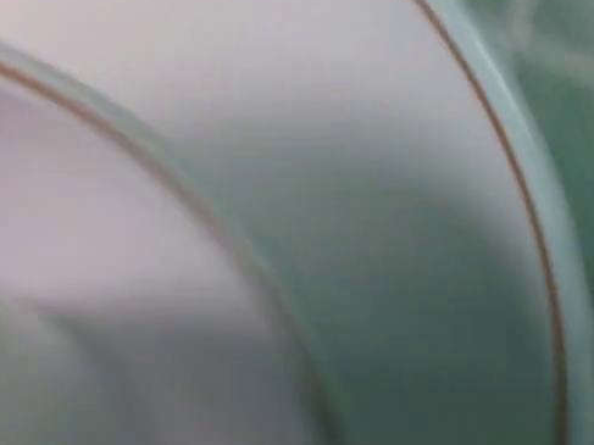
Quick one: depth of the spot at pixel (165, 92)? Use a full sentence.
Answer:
Seen from the camera, the spot at pixel (165, 92) lies at a depth of 6.6 inches.
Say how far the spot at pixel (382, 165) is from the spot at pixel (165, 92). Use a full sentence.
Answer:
The estimated distance from the spot at pixel (165, 92) to the spot at pixel (382, 165) is 1.3 inches.
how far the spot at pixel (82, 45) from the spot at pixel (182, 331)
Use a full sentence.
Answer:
In the real scene, the spot at pixel (82, 45) and the spot at pixel (182, 331) are separated by 1.7 inches, point to point.
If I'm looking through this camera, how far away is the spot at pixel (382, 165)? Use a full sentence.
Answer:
The z-distance from the camera to the spot at pixel (382, 165) is 6.3 inches.
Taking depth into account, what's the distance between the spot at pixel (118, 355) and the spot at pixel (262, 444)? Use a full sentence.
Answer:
The spot at pixel (118, 355) and the spot at pixel (262, 444) are 1.0 inches apart.
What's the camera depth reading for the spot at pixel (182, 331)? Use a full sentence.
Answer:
The image puts the spot at pixel (182, 331) at a depth of 6.7 inches.
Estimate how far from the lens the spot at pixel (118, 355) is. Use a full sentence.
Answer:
From the viewpoint of this photo, the spot at pixel (118, 355) is 6.7 inches away.
